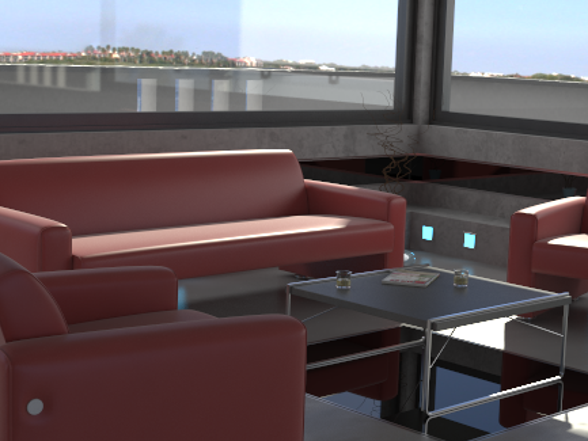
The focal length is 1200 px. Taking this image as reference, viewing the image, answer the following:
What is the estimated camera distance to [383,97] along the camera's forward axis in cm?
987

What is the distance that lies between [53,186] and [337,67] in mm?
3302

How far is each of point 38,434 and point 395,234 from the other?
423 centimetres

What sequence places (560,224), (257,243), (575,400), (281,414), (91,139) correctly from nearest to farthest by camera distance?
1. (281,414)
2. (575,400)
3. (257,243)
4. (560,224)
5. (91,139)

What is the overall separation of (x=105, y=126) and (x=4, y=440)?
4.67 m

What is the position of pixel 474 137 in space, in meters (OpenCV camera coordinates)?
(1.44, -0.66, 9.54)

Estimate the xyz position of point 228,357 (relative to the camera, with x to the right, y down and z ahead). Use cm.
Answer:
(-21, 44, 391)

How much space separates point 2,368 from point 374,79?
258 inches

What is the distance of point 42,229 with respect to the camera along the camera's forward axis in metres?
5.93

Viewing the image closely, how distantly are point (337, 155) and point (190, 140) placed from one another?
55.9 inches

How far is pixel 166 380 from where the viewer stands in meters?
3.80

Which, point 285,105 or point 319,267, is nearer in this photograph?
point 319,267

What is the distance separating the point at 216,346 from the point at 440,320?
1.59 m

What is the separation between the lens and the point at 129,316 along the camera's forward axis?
4755 millimetres

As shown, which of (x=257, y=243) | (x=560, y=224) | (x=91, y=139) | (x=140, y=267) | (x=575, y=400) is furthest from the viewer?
(x=91, y=139)

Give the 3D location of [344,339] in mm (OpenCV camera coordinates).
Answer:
(277, 654, 6583)

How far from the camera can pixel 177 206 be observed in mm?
7345

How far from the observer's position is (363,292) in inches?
227

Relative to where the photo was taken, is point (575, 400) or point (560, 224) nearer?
point (575, 400)

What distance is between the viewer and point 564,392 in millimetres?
5657

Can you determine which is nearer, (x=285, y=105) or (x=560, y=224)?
(x=560, y=224)

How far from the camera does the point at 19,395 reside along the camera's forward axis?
11.7ft

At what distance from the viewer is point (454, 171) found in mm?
9725
